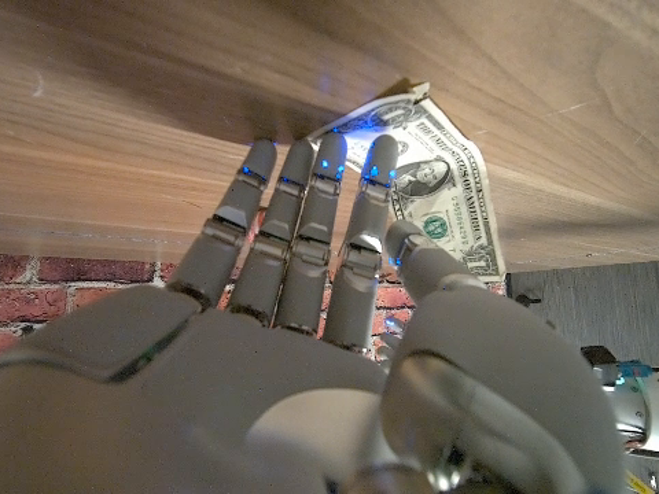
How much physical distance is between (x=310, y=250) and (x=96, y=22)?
0.09m

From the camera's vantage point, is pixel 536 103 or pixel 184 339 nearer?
pixel 184 339

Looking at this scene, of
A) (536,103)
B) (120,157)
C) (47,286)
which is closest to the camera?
(536,103)

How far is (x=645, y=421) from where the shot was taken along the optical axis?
0.28 metres

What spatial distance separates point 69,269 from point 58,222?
0.35m

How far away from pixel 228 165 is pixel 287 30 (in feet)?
0.35

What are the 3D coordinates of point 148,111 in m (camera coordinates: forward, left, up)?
(0.141, 0.082, 0.056)

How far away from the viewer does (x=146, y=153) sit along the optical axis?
0.18 m

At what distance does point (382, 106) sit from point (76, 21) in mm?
106

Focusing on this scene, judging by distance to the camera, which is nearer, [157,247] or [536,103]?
[536,103]

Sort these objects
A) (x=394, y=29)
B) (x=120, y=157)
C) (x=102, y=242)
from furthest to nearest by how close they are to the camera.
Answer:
1. (x=102, y=242)
2. (x=120, y=157)
3. (x=394, y=29)

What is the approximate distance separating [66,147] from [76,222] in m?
0.21

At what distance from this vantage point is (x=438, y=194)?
0.15 meters

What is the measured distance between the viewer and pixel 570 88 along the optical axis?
12.3 centimetres

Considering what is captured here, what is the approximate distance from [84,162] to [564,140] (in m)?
0.28

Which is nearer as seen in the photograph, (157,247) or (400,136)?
(400,136)

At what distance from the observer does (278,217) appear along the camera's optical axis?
0.374ft

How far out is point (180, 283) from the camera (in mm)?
88

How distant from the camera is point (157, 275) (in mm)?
664

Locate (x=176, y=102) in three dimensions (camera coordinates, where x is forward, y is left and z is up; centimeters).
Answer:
(13.4, 6.6, 5.7)

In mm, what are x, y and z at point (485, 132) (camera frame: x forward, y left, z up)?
(151, -77, 52)

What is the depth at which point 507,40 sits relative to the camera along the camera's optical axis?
0.10m

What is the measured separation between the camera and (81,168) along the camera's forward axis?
0.20 m
